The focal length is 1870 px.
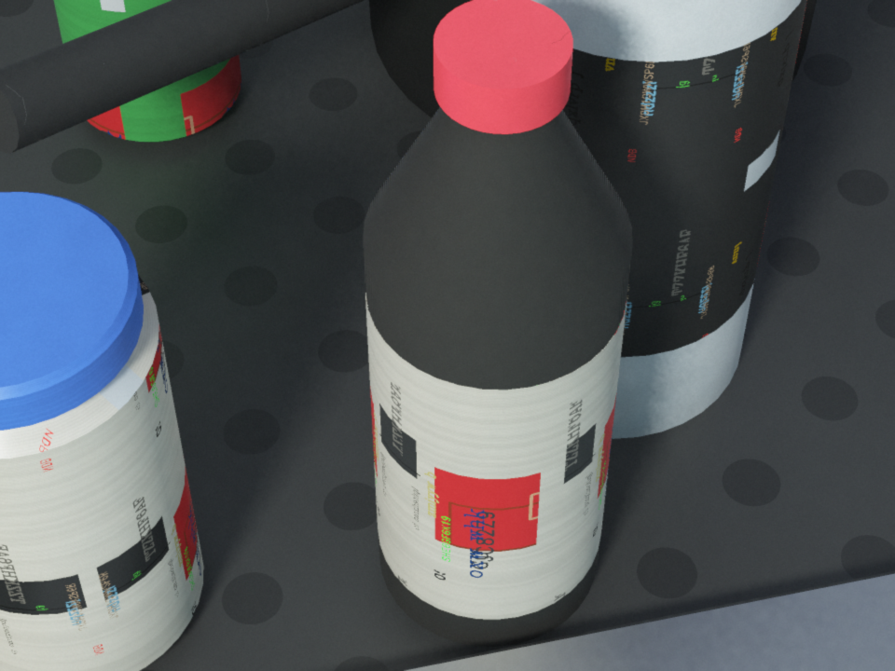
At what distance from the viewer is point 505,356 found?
1.420 feet

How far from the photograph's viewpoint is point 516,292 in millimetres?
423

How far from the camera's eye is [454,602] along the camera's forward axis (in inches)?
20.38

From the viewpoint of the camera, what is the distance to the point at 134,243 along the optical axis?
63.3 cm

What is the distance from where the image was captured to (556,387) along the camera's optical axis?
44.7 cm

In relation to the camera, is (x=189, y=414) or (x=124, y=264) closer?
(x=124, y=264)

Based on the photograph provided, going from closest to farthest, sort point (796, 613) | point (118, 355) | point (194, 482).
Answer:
1. point (118, 355)
2. point (796, 613)
3. point (194, 482)

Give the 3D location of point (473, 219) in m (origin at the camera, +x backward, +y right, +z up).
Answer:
(-0.417, 0.006, 0.026)

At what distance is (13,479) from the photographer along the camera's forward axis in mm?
441

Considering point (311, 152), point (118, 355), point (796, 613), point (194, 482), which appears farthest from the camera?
point (311, 152)

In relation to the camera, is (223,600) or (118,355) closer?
(118,355)

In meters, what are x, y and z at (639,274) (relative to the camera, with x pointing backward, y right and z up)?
(-0.522, 0.053, 0.017)

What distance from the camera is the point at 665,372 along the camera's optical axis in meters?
0.56

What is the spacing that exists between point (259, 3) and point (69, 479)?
0.17 m

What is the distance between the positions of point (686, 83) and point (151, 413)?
15.6cm

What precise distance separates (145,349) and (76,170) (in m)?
0.22

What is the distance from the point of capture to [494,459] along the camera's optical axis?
0.46 m

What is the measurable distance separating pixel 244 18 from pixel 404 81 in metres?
0.14

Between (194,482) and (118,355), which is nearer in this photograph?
(118,355)

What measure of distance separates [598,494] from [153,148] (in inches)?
9.45

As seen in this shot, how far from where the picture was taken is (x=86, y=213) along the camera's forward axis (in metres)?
0.46

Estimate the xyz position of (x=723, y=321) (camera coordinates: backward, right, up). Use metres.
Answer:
(-0.557, 0.082, 0.004)

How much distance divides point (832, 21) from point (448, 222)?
1.097 feet
